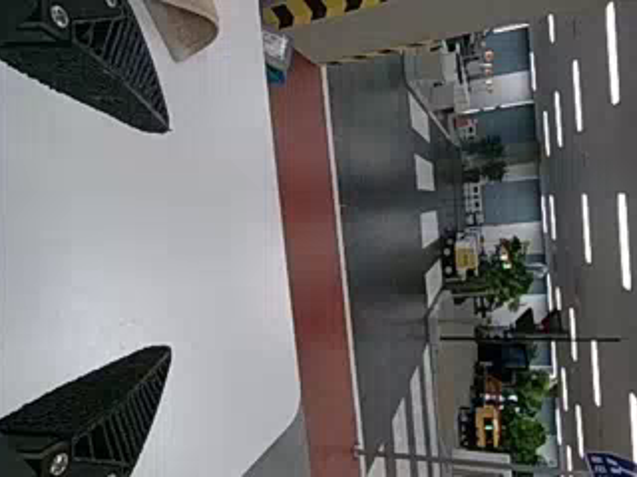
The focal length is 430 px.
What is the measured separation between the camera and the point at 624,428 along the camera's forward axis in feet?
19.532

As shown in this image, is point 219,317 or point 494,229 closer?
point 219,317

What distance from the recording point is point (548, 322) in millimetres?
6030

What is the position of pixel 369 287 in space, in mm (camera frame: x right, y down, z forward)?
(456, 434, 3838)

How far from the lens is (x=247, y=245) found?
1.740ft

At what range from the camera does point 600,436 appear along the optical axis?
24.333 ft

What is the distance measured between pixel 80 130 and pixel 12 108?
0.049m

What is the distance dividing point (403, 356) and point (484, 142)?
313.03 inches

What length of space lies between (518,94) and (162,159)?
1162.5 centimetres

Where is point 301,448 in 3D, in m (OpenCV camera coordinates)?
(-0.091, 1.153, 2.375)

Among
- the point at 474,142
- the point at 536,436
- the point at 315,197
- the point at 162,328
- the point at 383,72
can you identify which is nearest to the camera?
the point at 162,328

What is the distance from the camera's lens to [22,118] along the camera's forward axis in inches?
11.63

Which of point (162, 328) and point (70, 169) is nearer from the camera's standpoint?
point (70, 169)

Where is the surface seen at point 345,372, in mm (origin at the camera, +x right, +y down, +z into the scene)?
(196, 965, 3099)

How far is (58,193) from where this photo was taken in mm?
315

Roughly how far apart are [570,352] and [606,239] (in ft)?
13.960

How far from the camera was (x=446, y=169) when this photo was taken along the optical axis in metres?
10.391

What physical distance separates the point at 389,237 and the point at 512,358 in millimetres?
8383

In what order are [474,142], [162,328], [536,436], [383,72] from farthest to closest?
[474,142] > [536,436] > [383,72] > [162,328]

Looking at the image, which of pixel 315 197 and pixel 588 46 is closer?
pixel 315 197

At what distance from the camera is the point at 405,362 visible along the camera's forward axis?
16.092 ft

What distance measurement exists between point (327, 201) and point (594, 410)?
7.712 m

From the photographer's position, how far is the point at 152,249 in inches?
15.42
